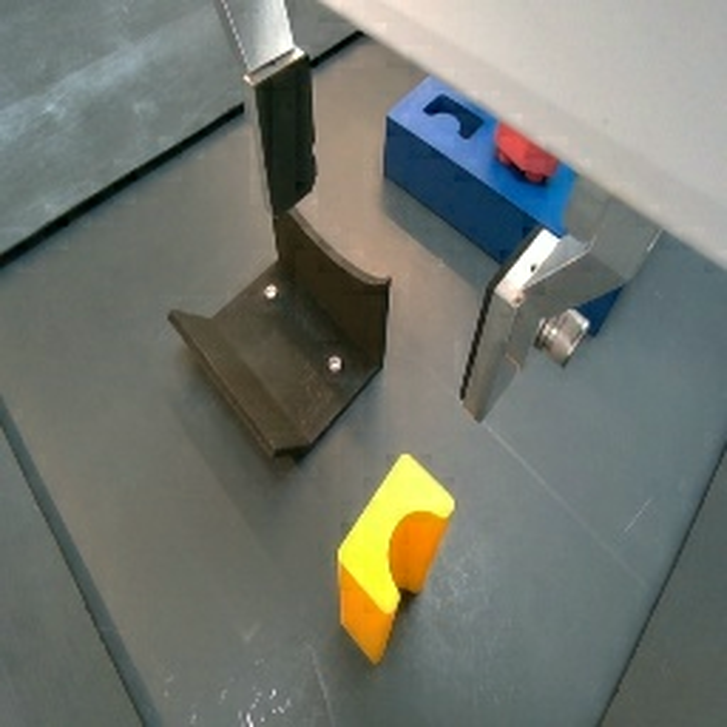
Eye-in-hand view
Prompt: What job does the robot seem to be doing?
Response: Apparently picking up or fitting shaped parts

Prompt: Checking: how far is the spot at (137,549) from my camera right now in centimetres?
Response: 28.3

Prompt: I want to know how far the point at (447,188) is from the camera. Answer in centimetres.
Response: 39.5

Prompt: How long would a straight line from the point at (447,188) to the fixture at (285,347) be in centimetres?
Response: 18.1

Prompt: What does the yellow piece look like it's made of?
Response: It looks like it's made of plastic.

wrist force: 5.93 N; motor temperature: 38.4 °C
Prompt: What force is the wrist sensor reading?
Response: The wrist force reading is 5.93 N.

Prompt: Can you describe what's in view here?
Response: A gripper with two metal fingers hangs over a grey surface. Below it are a dark curved bracket fixed with two screws and a yellow block with a rounded notch. Behind them sits a blue block with a cut-out in its top and a red piece on it.

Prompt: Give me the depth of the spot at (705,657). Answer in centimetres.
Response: 23.1

